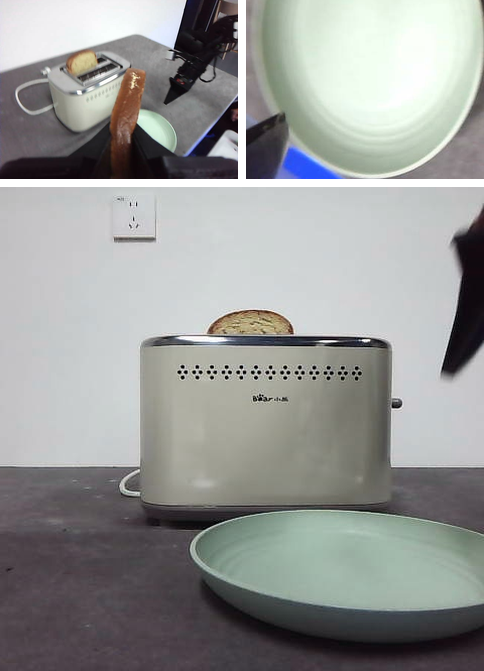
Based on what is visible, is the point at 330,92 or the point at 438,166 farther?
the point at 330,92

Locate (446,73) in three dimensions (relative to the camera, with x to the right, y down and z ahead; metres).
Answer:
(0.057, -0.011, 0.234)

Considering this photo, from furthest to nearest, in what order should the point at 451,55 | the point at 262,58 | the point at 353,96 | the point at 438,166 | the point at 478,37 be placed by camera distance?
1. the point at 262,58
2. the point at 353,96
3. the point at 438,166
4. the point at 451,55
5. the point at 478,37

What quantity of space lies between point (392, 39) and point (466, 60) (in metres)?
0.061

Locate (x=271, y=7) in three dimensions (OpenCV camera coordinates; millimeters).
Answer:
(-79, -70, 295)

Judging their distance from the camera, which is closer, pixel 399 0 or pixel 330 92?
pixel 399 0

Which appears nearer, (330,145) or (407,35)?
(407,35)

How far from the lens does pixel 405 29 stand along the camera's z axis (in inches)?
9.71

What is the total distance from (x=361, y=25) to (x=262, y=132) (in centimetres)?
16.8

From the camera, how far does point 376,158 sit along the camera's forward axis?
27.1 cm

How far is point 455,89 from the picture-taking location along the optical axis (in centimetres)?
22.9

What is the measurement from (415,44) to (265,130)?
0.152 metres

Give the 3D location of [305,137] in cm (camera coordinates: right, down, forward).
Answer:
(-4.9, 4.0, 29.9)

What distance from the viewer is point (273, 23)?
0.299m

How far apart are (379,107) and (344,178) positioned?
80 millimetres

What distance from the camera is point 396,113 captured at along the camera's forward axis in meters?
0.263

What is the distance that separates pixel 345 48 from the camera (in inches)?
11.00

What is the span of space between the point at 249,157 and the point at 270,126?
0.014 metres

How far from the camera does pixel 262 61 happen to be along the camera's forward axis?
305 mm

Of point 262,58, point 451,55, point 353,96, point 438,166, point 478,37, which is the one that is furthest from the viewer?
point 262,58

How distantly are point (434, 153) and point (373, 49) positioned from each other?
9.3 centimetres

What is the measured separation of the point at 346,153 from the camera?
28.4cm

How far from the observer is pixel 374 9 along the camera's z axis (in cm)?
25.9
